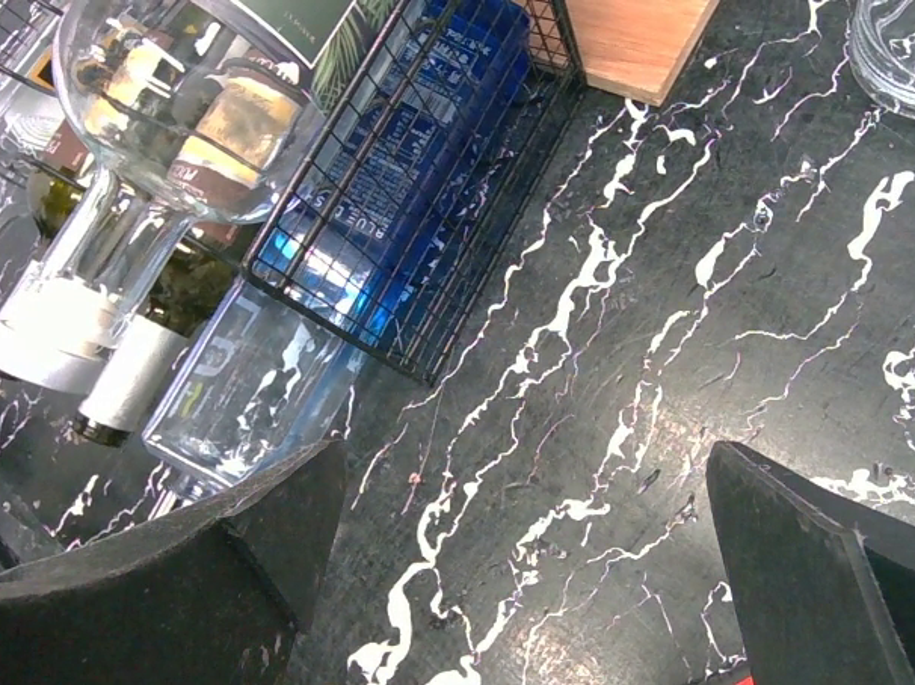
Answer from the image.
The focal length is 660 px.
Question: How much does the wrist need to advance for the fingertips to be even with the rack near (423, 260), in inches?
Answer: 7.8 inches

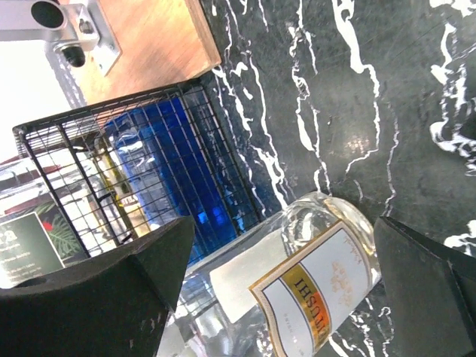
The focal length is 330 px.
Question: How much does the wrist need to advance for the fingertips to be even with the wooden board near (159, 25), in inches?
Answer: 8.6 inches

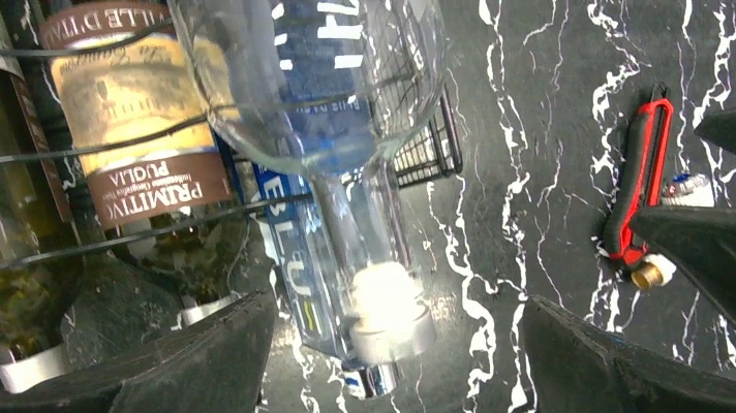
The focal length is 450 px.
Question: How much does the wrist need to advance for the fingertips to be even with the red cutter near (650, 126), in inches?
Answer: 9.3 inches

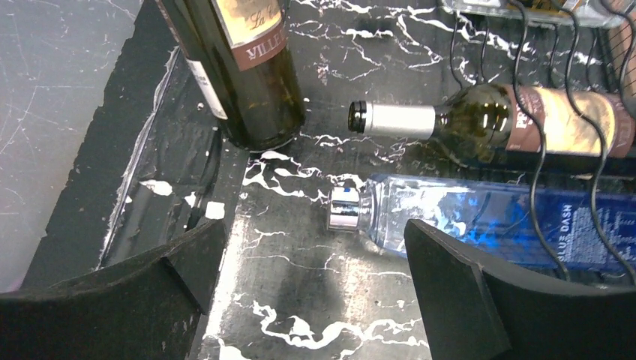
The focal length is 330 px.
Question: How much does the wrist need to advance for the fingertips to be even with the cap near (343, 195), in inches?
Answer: 2.7 inches

